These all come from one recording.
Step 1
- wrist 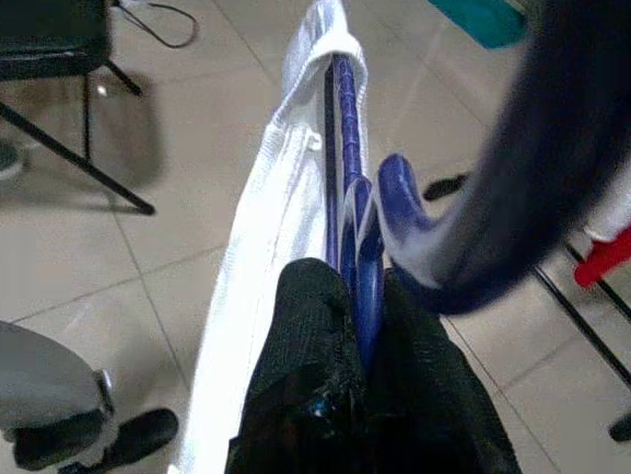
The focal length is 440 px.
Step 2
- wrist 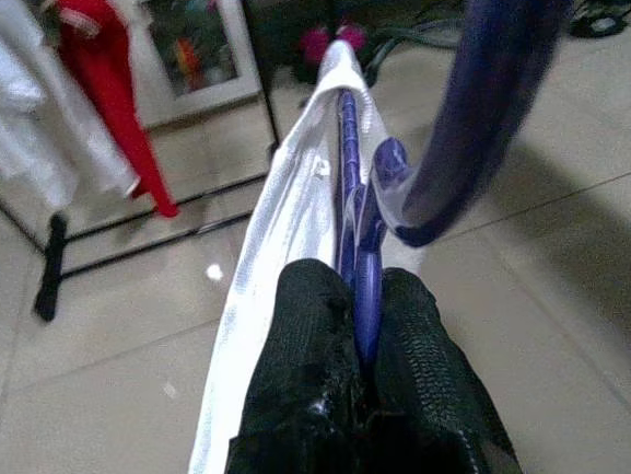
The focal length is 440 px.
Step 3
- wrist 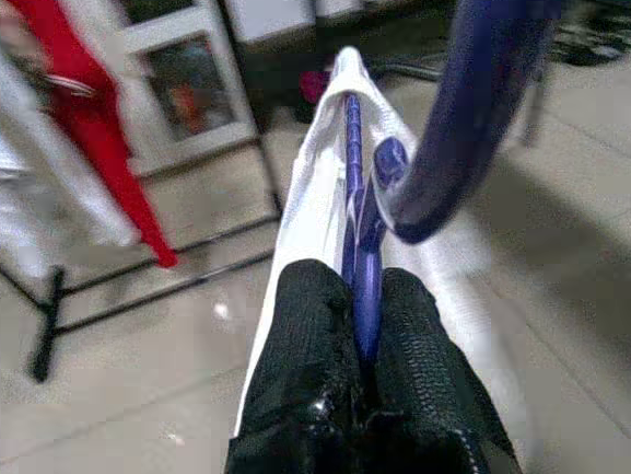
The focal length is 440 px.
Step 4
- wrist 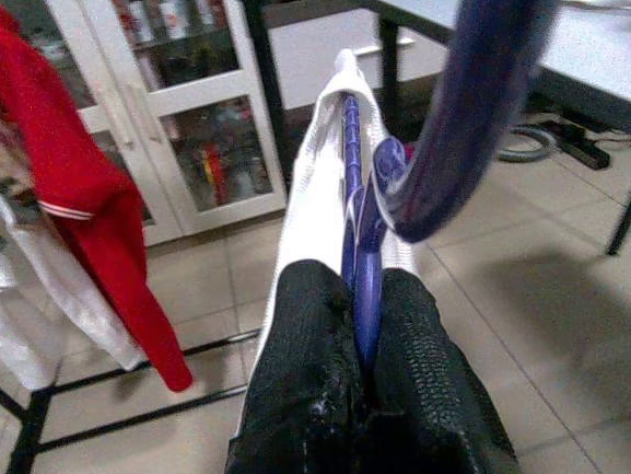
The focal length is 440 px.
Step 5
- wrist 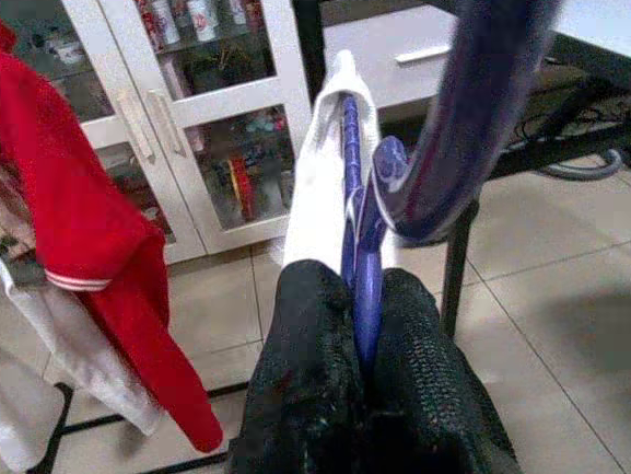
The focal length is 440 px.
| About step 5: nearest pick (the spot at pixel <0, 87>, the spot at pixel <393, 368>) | spot at pixel <393, 368> |
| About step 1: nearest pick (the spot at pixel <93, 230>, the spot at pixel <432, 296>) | spot at pixel <432, 296> |
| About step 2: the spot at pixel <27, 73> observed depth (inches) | 29.5 |
